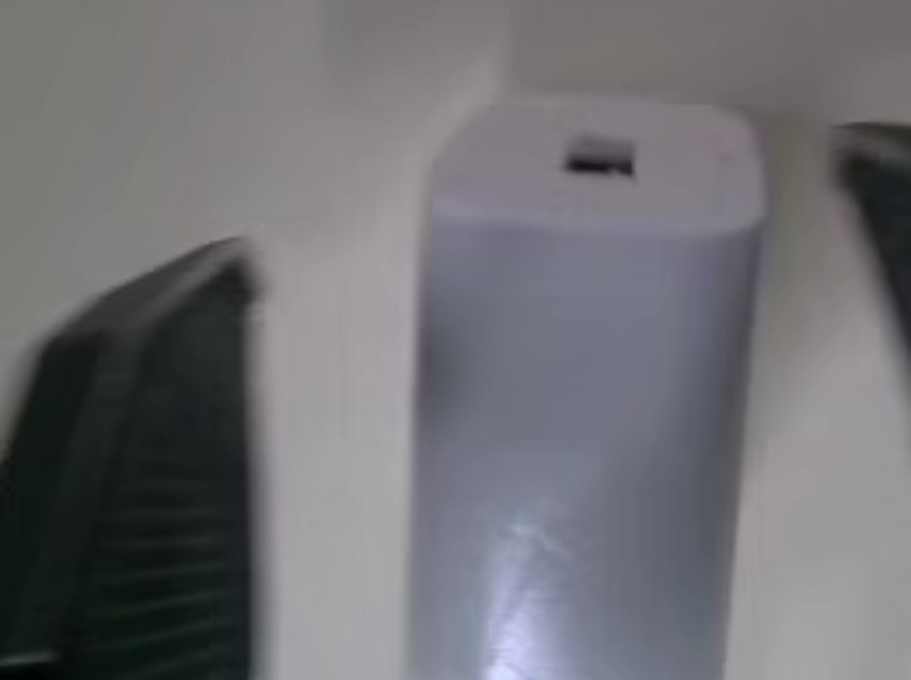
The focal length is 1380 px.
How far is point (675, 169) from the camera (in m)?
0.103
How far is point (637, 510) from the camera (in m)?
0.096
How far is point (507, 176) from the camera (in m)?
0.099
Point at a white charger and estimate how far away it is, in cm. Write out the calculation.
Location: (591, 455)
Edges: (412, 458), (739, 486)
Size in pixels = √((739 - 412)² + (486 - 458)²) = 328 px
Actual size ≈ 2.3 cm
Distance from the camera = focal length · actual size / size in pixels = 1380 · 2.3 / 328 = 9.7 cm
